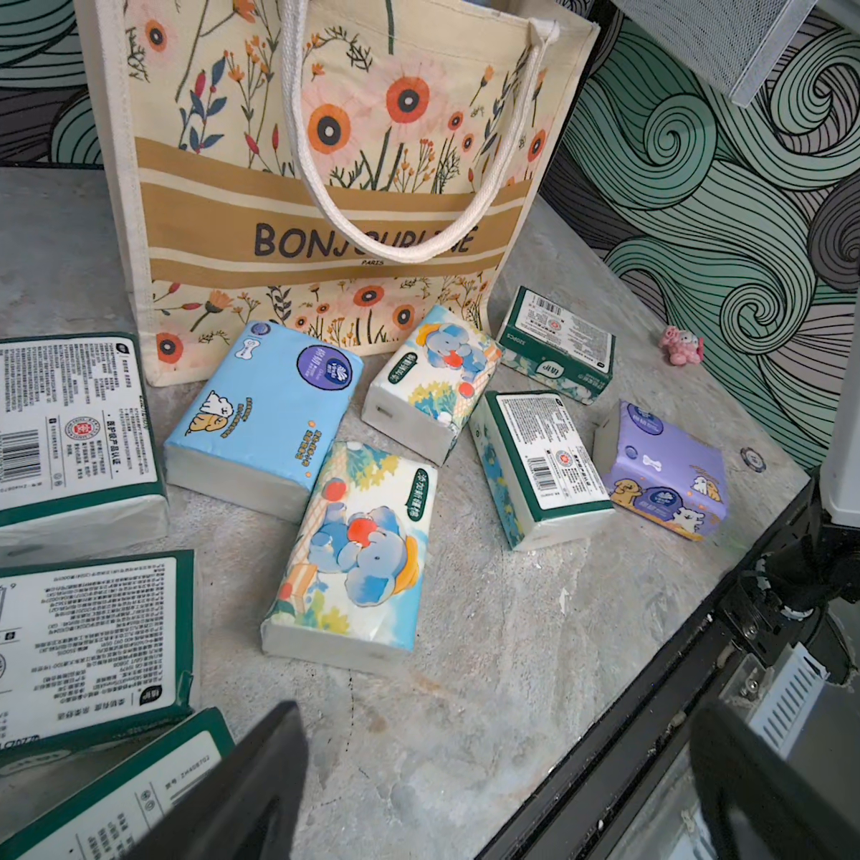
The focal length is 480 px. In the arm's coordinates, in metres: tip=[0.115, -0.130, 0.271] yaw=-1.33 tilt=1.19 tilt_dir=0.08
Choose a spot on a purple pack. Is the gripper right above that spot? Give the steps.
Purple pack: at (663, 473)
Spot straight below the gripper: (331, 815)
Offset right in the picture ≈ 0.268 m
Offset up in the picture ≈ 0.269 m
Picture right, in the arm's axes = (cos(yaw), sin(yaw)) = (cos(-1.33), sin(-1.33)) = (0.238, -0.971)
Picture up, in the arm's axes = (-sin(yaw), cos(yaw)) = (0.971, 0.238)
Move = offset right × picture right + offset up × picture up = 0.268 × (0.238, -0.971) + 0.269 × (0.971, 0.238) = (0.325, -0.196) m
New position = tip + move = (0.115, -0.130) + (0.325, -0.196) = (0.440, -0.326) m
Length of the move = √(0.325² + (-0.196)²) = 0.380 m
Lined up (within 0.02 m)? 0.380 ≥ 0.02, so no
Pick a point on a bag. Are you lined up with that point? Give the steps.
Bag: at (261, 174)
Spot straight below the gripper: (331, 815)
Offset right in the picture ≈ -0.134 m
Offset up in the picture ≈ 0.316 m
Picture right, in the arm's axes = (cos(yaw), sin(yaw)) = (cos(-1.33), sin(-1.33)) = (0.238, -0.971)
Picture up, in the arm's axes = (-sin(yaw), cos(yaw)) = (0.971, 0.238)
Move = offset right × picture right + offset up × picture up = -0.134 × (0.238, -0.971) + 0.316 × (0.971, 0.238) = (0.275, 0.205) m
New position = tip + move = (0.115, -0.130) + (0.275, 0.205) = (0.390, 0.075) m
Length of the move = √(0.275² + 0.205²) = 0.343 m
Lined up (within 0.02 m)? 0.343 ≥ 0.02, so no
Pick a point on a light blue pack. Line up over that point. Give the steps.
Light blue pack: at (247, 446)
Spot straight below the gripper: (331, 815)
Offset right in the picture ≈ -0.106 m
Offset up in the picture ≈ 0.193 m
Picture right, in the arm's axes = (cos(yaw), sin(yaw)) = (cos(-1.33), sin(-1.33)) = (0.238, -0.971)
Picture up, in the arm's axes = (-sin(yaw), cos(yaw)) = (0.971, 0.238)
Move = offset right × picture right + offset up × picture up = -0.106 × (0.238, -0.971) + 0.193 × (0.971, 0.238) = (0.162, 0.149) m
New position = tip + move = (0.115, -0.130) + (0.162, 0.149) = (0.277, 0.019) m
Length of the move = √(0.162² + 0.149²) = 0.220 m
Lined up already (within 0.02 m)? 0.220 ≥ 0.02, so no
